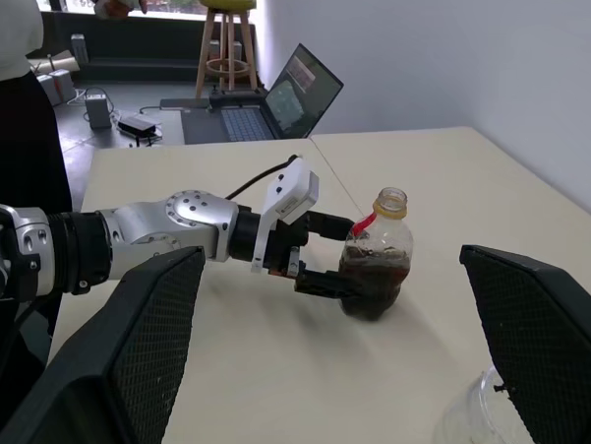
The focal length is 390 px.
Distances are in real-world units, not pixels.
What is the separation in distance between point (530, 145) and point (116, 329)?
832mm

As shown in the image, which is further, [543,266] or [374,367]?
[374,367]

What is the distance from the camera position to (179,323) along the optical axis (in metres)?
0.083

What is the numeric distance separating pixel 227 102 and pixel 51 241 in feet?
2.837

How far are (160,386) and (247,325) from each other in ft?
1.112

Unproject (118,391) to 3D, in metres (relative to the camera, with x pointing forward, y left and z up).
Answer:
(0.058, 0.027, -0.025)

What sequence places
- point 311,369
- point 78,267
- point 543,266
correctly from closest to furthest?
point 543,266 < point 78,267 < point 311,369

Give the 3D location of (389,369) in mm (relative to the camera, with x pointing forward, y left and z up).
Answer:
(379, -92, -145)

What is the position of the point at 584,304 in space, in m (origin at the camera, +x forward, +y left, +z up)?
(0.068, -0.051, -0.015)

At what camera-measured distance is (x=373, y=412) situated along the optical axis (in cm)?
34.5

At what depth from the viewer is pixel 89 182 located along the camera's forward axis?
1.912 feet

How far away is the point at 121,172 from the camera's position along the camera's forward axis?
606 millimetres

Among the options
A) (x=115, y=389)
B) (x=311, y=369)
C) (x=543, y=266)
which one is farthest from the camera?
(x=311, y=369)

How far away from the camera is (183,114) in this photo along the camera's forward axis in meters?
1.053

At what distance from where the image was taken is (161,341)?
2.87 inches

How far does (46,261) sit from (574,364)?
308 millimetres

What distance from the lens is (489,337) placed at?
0.092m

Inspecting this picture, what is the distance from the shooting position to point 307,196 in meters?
0.311

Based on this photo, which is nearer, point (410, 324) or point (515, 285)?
point (515, 285)

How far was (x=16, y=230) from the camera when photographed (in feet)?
0.857

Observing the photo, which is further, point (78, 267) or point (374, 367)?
point (374, 367)

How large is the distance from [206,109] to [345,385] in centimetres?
90.8
